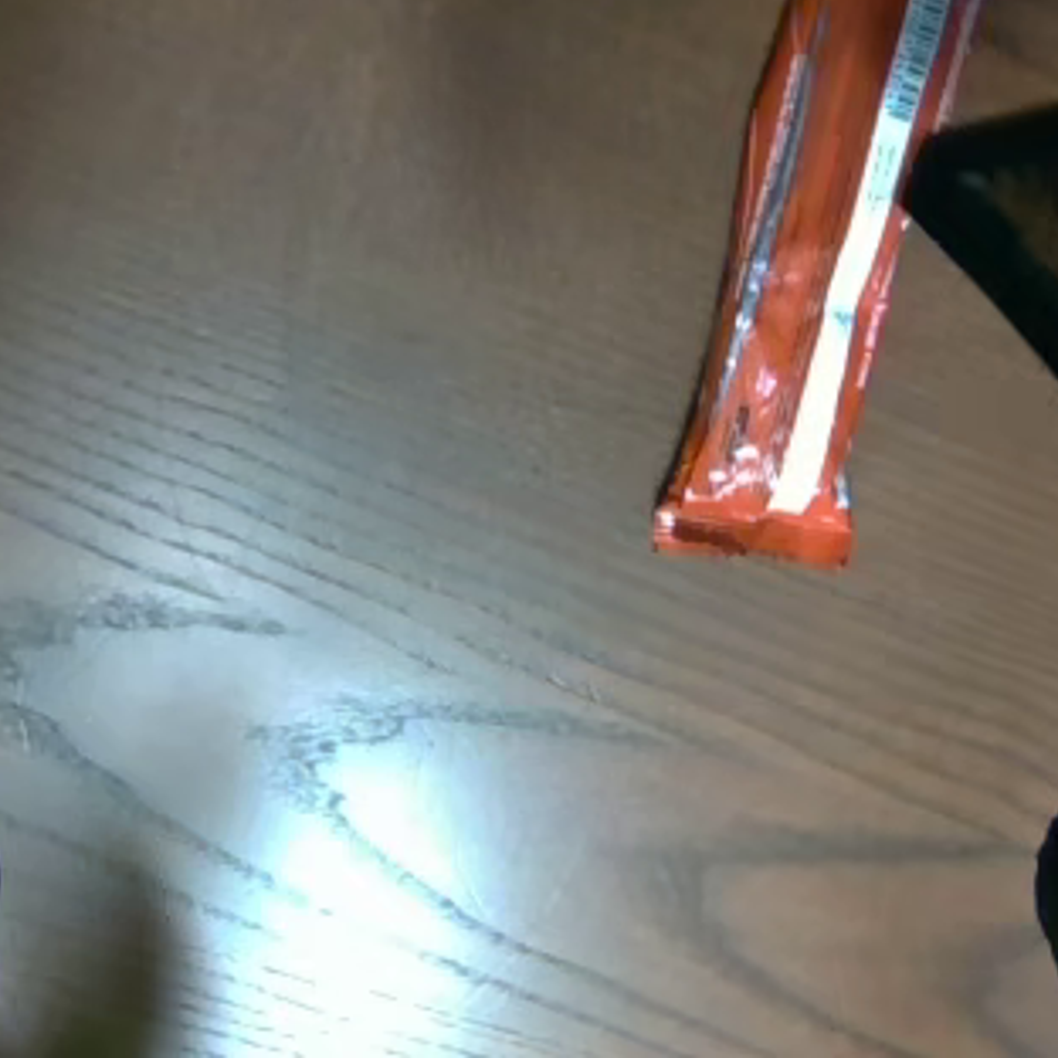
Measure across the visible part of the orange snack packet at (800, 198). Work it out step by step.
True size ≈ 4.0 cm
Edges: (740, 182), (904, 226)
Size in the image = √((904 - 740)² + (226 - 182)²) = 170 px
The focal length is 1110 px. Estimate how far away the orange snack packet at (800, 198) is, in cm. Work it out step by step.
Distance from the camera = focal length × true size / size in the image = 1110 × 4.0 / 170 = 26.1 cm
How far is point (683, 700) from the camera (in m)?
0.304
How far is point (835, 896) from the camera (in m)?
0.318
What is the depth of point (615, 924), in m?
0.315
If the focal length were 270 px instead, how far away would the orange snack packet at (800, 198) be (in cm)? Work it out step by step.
Distance from the camera = focal length × true size / size in the image = 270 × 4.0 / 170 = 6.4 cm
